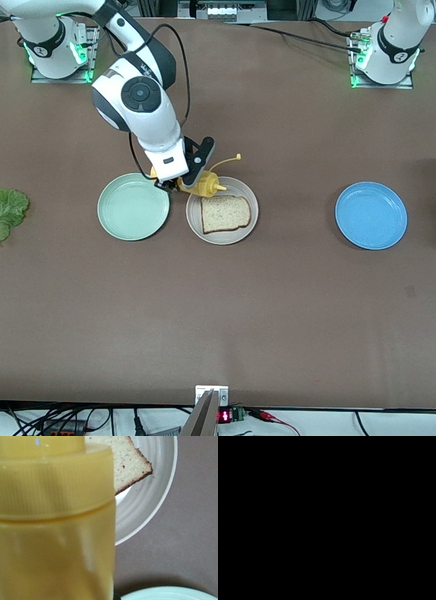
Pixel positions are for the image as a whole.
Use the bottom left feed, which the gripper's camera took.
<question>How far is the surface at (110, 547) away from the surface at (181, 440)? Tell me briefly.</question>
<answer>From the surface at (110, 547) to the surface at (181, 440) it is 19.1 cm.</answer>
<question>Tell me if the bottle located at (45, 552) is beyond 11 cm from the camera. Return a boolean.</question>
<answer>False</answer>
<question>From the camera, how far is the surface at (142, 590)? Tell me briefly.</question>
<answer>The distance from the camera to the surface at (142, 590) is 25.1 cm.</answer>
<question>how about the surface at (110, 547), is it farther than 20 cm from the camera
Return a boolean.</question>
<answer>False</answer>
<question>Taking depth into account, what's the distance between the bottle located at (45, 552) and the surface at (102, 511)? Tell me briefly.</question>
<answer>The distance from the bottle located at (45, 552) to the surface at (102, 511) is 2.6 cm.</answer>
